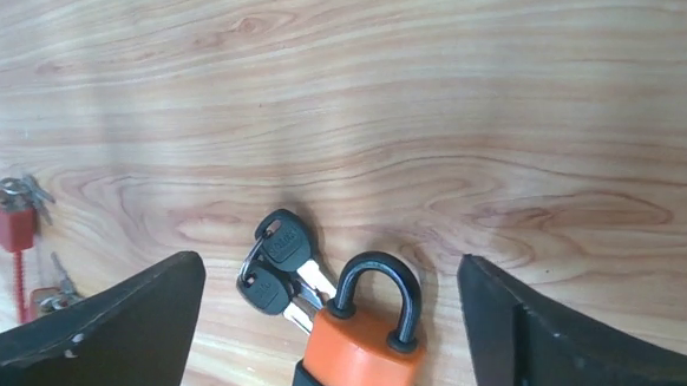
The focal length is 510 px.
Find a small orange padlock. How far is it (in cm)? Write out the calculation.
Location: (359, 367)
Edge pixels: (313, 326), (420, 368)
Apparent size = sqrt((420 - 313)**2 + (368 - 326)**2) = 115 px
Real size ~ 4.2 cm
Depth = focal length * real size / apparent size = 510 * 4.2 / 115 = 18.6 cm
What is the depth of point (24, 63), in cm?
28.5
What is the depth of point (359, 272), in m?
0.178
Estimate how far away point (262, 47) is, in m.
0.186
